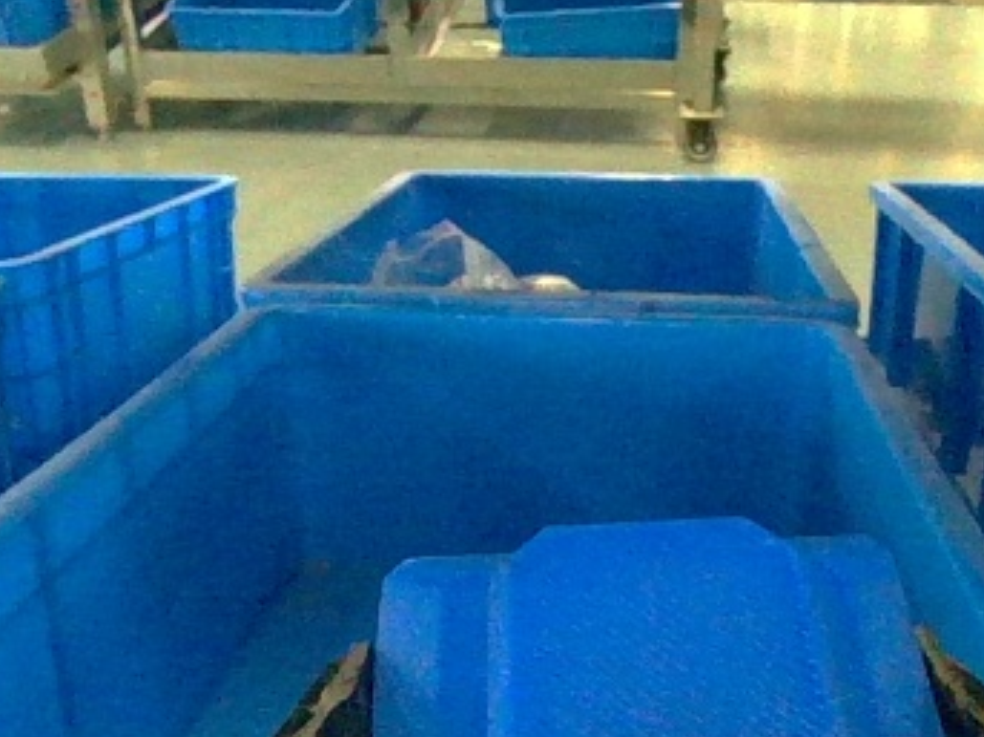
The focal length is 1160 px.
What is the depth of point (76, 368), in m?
0.822
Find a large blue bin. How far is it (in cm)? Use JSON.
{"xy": [712, 248], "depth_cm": 103.0}
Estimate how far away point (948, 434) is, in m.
0.801
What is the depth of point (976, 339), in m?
0.733
